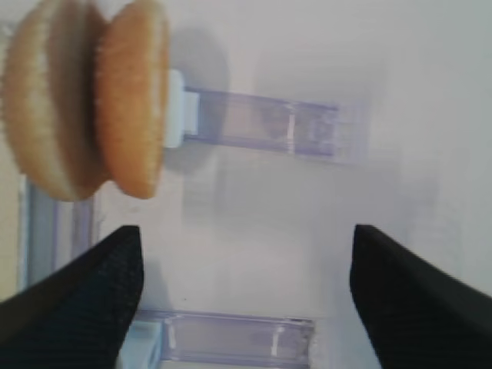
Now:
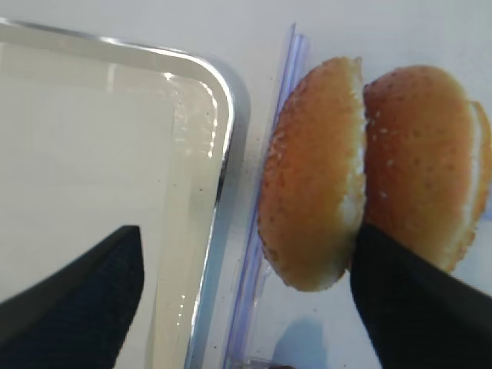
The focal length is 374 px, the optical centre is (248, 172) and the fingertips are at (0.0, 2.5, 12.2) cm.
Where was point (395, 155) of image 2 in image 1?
[102, 67]
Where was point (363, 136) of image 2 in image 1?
[45, 45]
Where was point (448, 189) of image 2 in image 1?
[128, 86]
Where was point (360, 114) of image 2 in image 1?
[42, 27]
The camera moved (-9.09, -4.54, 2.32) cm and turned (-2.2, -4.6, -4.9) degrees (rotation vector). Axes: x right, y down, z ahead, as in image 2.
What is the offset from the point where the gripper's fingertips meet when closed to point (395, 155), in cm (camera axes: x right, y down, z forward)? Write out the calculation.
In image 1: (102, 67)
Lens distortion: small
With the camera's turn undone = (102, 67) rotated by (2.2, 4.6, 4.9) degrees = (144, 44)
Parallax in x = 144 - 395 = -251 px
Pixels from centre = 144 - 248 = -104 px
Depth = (focal length × move right - pixels from centre × move ahead) / parallax = (374 × (-9.09) - (-104) × 2.32) / (-251) = (-3399.66 - (-241.28)) / (-251) = -3158.38 / (-251) = 12.6 cm
Right of the camera = (x - centre x) × depth / focal length = (395 - 248) × 12.6 / 374 = 5.0 cm
Down from the camera = (y - centre y) × depth / focal length = (155 - 172) × 12.6 / 374 = -0.6 cm
Offset = (right, down, depth) - fingertips = (5.0, -0.6, 12.6) - (0.0, 2.5, 12.2) = (5.0, -3.1, 0.4) cm
If I closed now, would that point be between the fingertips? no
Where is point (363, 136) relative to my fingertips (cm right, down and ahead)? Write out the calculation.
In image 1: (45, 45)
Lens distortion: small
With the camera's turn undone = (45, 45) rotated by (2.2, 4.6, 4.9) degrees = (91, 19)
Parallax in x = 91 - 363 = -272 px
Pixels from centre = 91 - 248 = -157 px
Depth = (focal length × move right - pixels from centre × move ahead) / parallax = (374 × (-9.09) - (-157) × 2.32) / (-272) = (-3399.66 - (-364.24)) / (-272) = -3035.42 / (-272) = 11.2 cm
Right of the camera = (x - centre x) × depth / focal length = (363 - 248) × 11.2 / 374 = 3.4 cm
Down from the camera = (y - centre y) × depth / focal length = (136 - 172) × 11.2 / 374 = -1.1 cm
Offset = (right, down, depth) - fingertips = (3.4, -1.1, 11.2) - (0.0, 2.5, 12.2) = (3.4, -3.6, -1.0) cm
If I closed now, would that point be between the fingertips? no
